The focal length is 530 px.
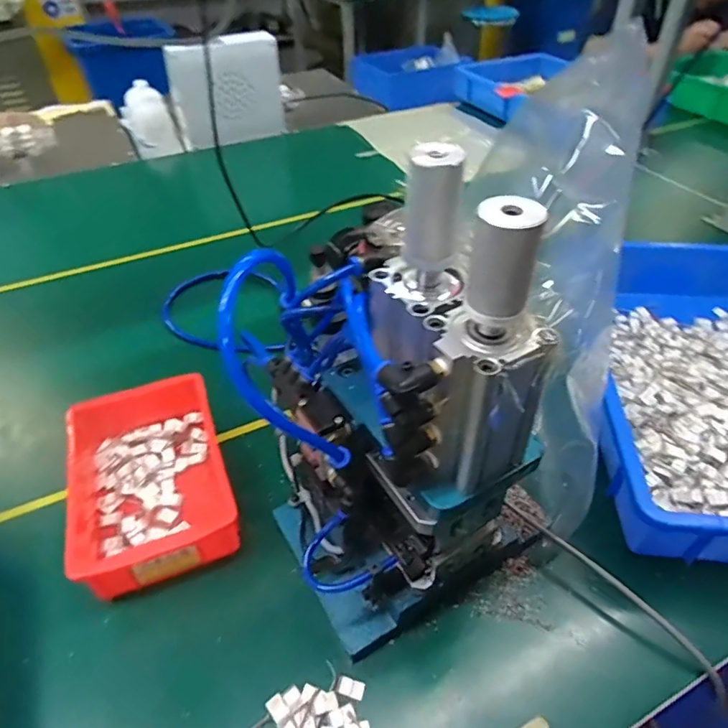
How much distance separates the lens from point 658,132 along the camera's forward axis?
3.948ft

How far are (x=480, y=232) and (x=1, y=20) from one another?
2.460 m

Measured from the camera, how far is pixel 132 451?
1.762ft

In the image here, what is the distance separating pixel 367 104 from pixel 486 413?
48.29 inches

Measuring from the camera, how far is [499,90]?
3.826ft

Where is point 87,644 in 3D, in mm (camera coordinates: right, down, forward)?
(-219, 222, 418)

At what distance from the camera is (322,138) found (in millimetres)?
1129

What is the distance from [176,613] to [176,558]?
4.2 cm

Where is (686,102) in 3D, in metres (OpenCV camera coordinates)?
(0.802, -0.650, 1.310)

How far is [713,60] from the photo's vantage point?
144.8cm

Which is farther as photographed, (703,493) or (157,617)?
(703,493)

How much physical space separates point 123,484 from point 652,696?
489 millimetres

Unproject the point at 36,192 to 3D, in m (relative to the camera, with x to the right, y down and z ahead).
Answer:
(-0.640, -0.337, 1.032)

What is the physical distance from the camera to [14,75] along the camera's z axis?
2068 millimetres

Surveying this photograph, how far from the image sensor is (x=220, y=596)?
0.441 meters

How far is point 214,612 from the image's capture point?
431mm

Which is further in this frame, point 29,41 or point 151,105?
point 29,41

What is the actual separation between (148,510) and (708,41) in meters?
1.975

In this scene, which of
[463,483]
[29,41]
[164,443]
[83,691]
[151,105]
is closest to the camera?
[463,483]

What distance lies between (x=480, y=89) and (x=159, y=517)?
3.901 ft

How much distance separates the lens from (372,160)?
3.591 ft

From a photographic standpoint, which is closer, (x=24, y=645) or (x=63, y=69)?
(x=24, y=645)

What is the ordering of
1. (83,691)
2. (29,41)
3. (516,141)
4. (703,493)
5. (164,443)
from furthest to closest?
(29,41), (516,141), (164,443), (703,493), (83,691)
